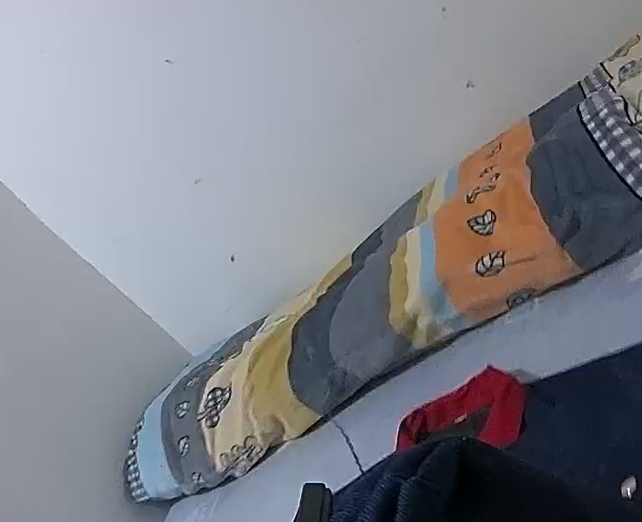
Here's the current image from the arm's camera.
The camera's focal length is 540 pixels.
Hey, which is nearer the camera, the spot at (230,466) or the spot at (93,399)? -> The spot at (230,466)
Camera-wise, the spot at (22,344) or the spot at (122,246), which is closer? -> The spot at (22,344)
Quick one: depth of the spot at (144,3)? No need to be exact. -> 112 cm
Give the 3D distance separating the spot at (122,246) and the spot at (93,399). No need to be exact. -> 43 cm
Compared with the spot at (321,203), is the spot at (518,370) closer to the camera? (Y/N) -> Y
